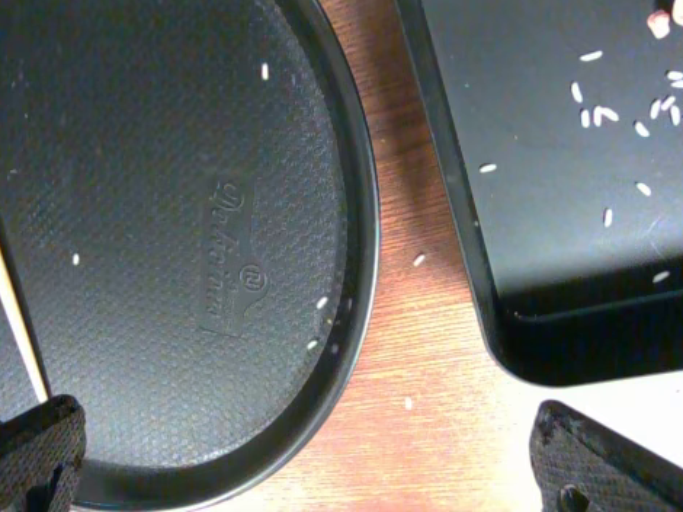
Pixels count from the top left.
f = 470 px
Q: Gripper needs to face the black bin tray @ 542,207. What's the shift across and up/down?
(a) right: 0.097 m and up: 0.007 m
(b) left: 0.097 m and up: 0.007 m
A: (a) right: 0.097 m and up: 0.007 m
Q: Horizontal alignment with the serving tray @ 208,280 requires moving which way, left or right?
(a) right
(b) left
A: (b) left
Q: How much more forward travel do the fingers need to be level with the serving tray @ 208,280?
(a) 0.141 m
(b) 0.216 m
(c) 0.092 m
(d) 0.061 m
A: (a) 0.141 m
Q: Suppose you drive the end effector forward by 0.16 m. Would you still come up short of the black bin tray @ 542,207?
(a) No
(b) Yes
A: (a) No
